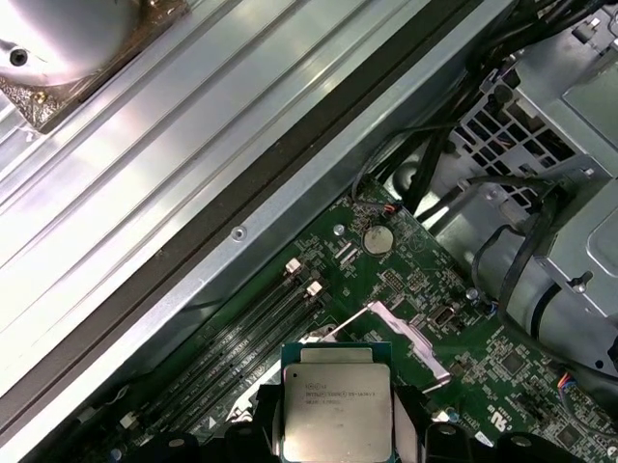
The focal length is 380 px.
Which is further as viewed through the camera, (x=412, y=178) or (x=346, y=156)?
(x=412, y=178)

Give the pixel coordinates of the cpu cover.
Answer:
(410, 339)

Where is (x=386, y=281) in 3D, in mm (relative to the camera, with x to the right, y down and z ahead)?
(54, 31, 264)

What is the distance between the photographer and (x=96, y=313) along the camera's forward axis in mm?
119

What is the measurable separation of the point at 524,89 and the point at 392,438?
0.177 m

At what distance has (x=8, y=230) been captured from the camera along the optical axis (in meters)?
0.308

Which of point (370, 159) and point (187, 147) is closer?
point (370, 159)

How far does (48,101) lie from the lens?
0.305m

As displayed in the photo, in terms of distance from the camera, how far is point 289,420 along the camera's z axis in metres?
0.142

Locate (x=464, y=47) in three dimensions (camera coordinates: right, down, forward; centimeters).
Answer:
(5.2, -6.3, 12.6)

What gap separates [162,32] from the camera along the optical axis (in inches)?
12.30

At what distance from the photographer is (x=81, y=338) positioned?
11.8 cm

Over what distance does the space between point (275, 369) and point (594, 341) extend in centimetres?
22.6

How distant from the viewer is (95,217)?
306 mm

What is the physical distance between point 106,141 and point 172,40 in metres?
0.099

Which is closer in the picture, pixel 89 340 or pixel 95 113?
pixel 89 340

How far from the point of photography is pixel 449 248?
0.279 m

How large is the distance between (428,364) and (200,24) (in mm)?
311
